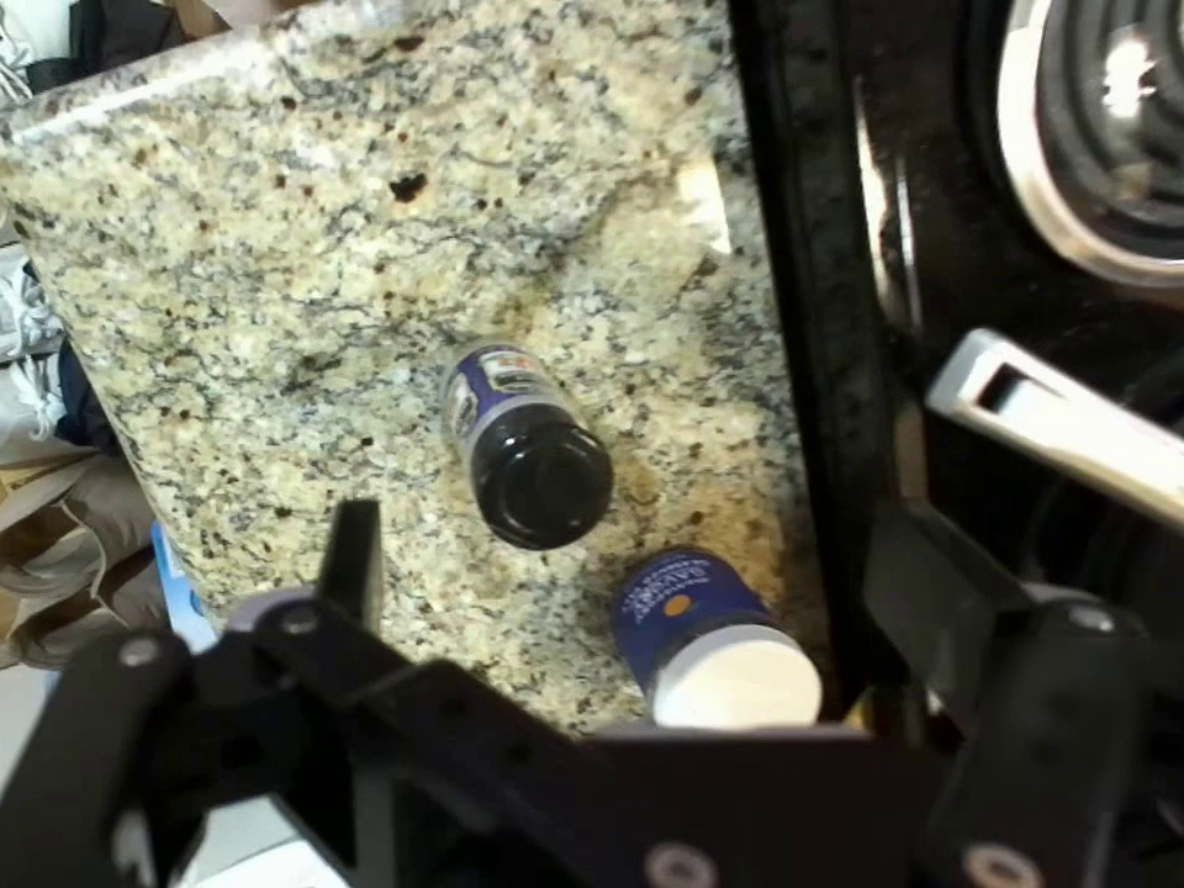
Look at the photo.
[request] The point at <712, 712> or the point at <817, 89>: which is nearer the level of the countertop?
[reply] The point at <817, 89>
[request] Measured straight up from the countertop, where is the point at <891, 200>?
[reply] 2.2 inches
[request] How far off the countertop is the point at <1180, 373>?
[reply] 2.1 inches
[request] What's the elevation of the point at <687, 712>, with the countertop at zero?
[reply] 3.2 inches
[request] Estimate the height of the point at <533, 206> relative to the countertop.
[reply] 0.0 inches
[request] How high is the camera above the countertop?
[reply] 14.4 inches
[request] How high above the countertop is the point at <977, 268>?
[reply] 2.1 inches
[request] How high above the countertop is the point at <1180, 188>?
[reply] 2.5 inches
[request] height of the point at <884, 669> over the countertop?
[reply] 1.4 inches
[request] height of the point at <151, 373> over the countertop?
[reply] 0.0 inches
